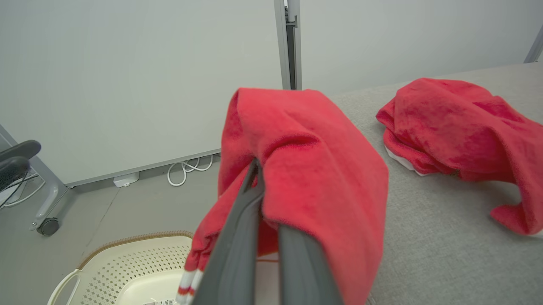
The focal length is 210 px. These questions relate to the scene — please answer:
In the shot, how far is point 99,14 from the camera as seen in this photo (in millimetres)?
530

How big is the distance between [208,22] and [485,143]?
2.190 feet

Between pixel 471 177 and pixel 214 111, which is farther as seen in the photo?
pixel 214 111

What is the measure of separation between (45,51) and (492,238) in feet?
3.247

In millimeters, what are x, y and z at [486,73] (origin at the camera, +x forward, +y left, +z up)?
(466, -521, 185)

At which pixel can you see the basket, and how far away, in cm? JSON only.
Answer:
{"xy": [127, 267], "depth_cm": 51.2}

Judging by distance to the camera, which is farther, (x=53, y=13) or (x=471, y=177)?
(x=53, y=13)

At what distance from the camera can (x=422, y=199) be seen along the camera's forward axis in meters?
0.227

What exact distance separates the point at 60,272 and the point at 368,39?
4.078ft

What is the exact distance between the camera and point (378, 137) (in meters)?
0.319

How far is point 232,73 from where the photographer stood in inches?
27.21

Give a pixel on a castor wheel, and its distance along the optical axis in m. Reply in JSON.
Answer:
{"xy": [46, 226], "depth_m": 0.697}

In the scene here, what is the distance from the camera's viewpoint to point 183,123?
76.1cm

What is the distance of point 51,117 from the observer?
653 millimetres

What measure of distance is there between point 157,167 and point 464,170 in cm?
101.8

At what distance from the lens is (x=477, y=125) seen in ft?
0.594

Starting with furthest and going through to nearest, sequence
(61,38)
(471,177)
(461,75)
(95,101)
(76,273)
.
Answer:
(95,101)
(61,38)
(461,75)
(76,273)
(471,177)

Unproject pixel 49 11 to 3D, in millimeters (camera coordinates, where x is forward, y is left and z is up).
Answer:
(500, 576, 367)

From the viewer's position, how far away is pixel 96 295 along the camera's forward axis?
0.457 metres
